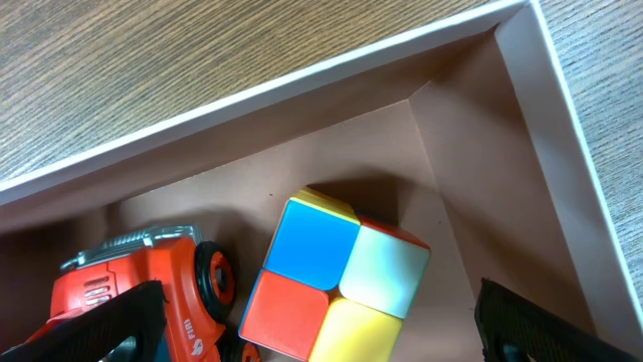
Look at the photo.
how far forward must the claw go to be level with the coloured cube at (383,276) roughly 10 millimetres
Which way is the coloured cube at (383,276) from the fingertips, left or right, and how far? 21 millimetres to the right
